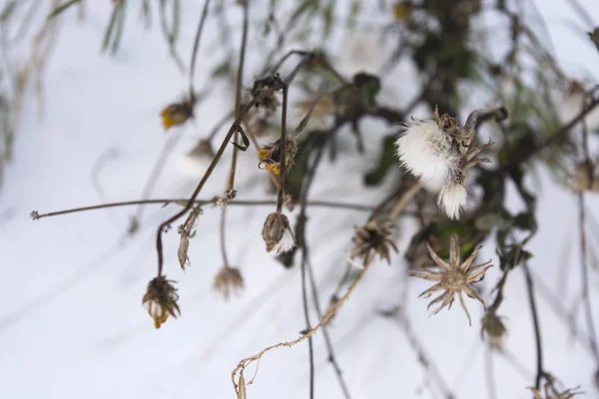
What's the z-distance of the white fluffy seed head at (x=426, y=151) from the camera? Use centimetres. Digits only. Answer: 20.0
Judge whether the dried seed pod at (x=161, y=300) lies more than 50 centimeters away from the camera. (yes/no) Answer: no
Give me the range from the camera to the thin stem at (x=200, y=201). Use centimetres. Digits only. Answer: 21.8
